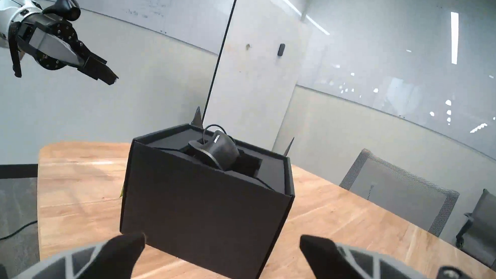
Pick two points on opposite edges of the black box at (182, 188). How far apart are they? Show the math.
Real size ≈ 21.7 cm
Edges: (126, 168), (282, 226)
Size in the image = sqrt((282 - 126)^2 + (226 - 168)^2) = 166 px
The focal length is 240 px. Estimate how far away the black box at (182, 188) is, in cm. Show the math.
Distance from the camera = focal length * real size / size in the image = 240 * 21.7 / 166 = 31.4 cm
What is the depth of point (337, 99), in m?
2.631
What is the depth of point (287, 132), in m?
3.081
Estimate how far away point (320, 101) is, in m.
2.764
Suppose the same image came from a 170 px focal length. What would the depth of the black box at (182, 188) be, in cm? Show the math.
Distance from the camera = focal length * real size / size in the image = 170 * 21.7 / 166 = 22.2 cm
